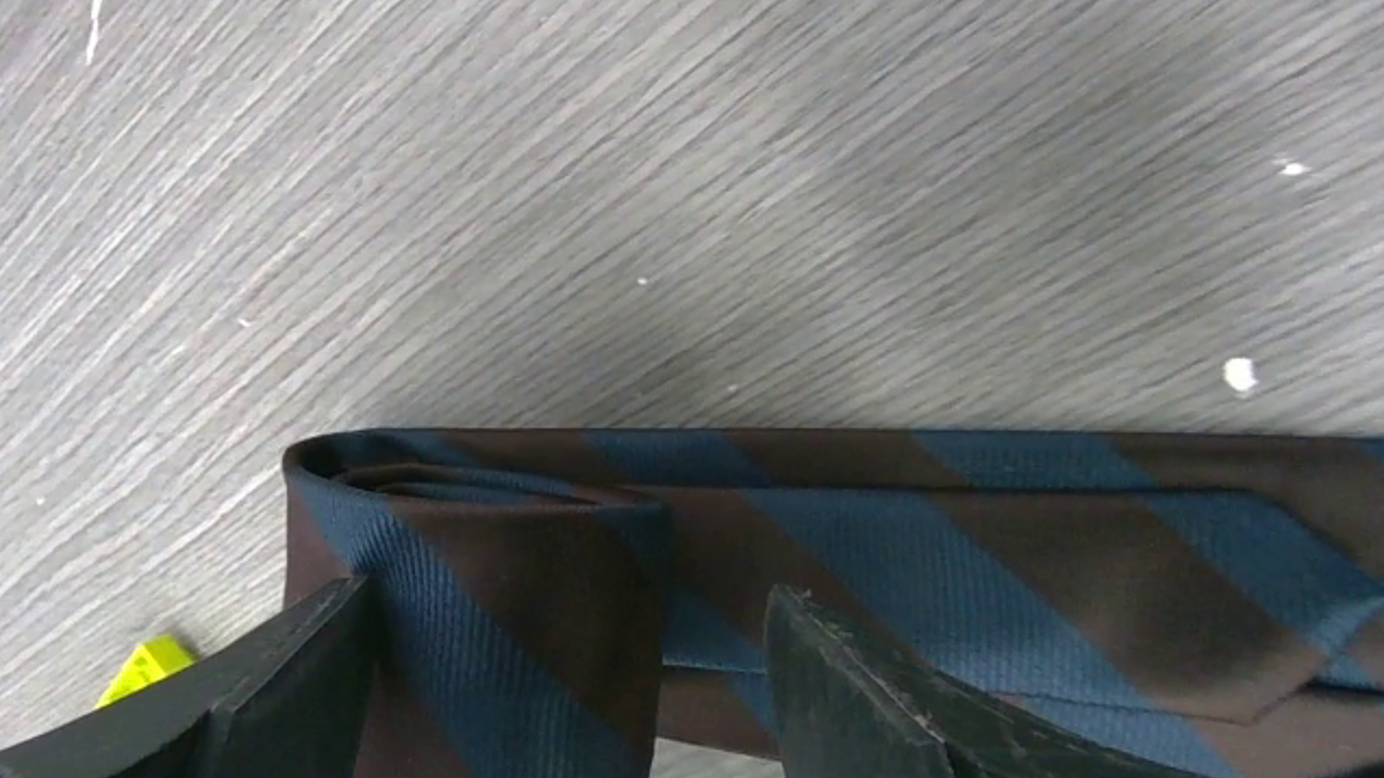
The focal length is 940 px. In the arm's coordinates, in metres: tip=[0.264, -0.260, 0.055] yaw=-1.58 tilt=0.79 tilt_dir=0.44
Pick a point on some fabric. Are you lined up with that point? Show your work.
Fabric: at (1206, 592)
Going straight down, the gripper lands at: (562, 606)
Offset right in the picture ≈ 0.092 m
Offset up in the picture ≈ 0.005 m
Picture right, in the arm's axes = (cos(yaw), sin(yaw)) = (cos(-1.58), sin(-1.58)) = (-0.009, -1.000)
Picture up, in the arm's axes = (-sin(yaw), cos(yaw)) = (1.000, -0.009)
Move = offset right × picture right + offset up × picture up = 0.092 × (-0.009, -1.000) + 0.005 × (1.000, -0.009) = (0.004, -0.092) m
Goal = tip + move = (0.264, -0.260) + (0.004, -0.092) = (0.268, -0.352) m
Length of the move = √(0.004² + (-0.092)²) = 0.092 m
Lined up (within 0.02 m)? 0.092 ≥ 0.02, so no
